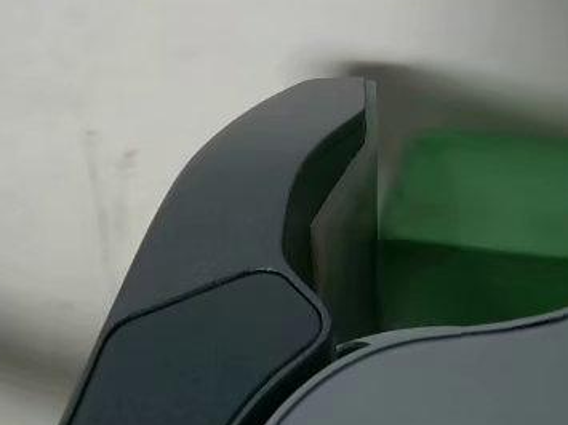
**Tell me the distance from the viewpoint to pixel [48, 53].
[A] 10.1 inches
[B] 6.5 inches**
[B]

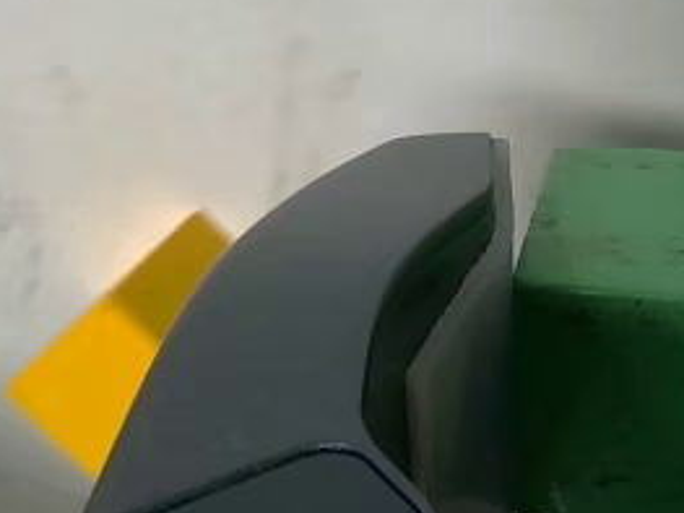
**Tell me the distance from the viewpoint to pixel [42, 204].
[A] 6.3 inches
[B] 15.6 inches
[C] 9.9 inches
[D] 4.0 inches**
[C]

